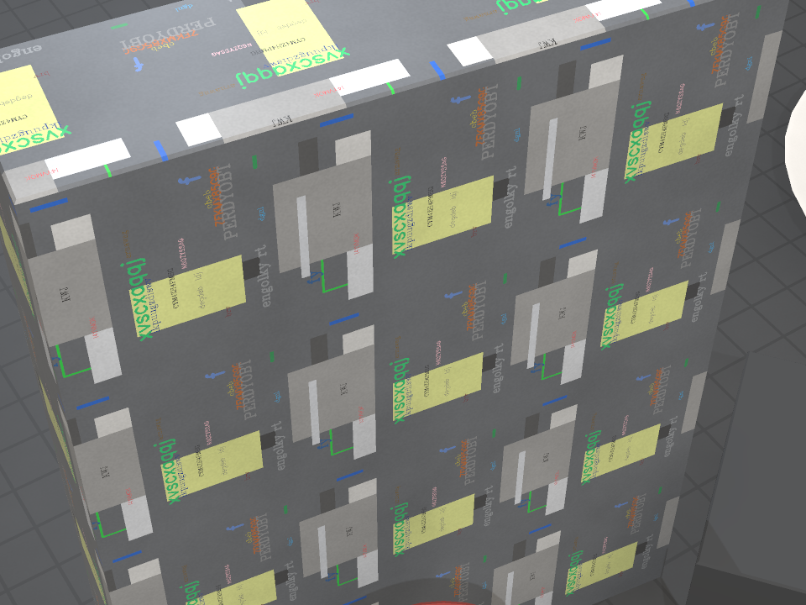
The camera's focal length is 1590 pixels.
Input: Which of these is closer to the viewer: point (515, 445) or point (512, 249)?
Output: point (512, 249)
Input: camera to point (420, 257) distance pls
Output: approx. 42.6 centimetres
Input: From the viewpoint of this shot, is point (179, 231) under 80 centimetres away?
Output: yep
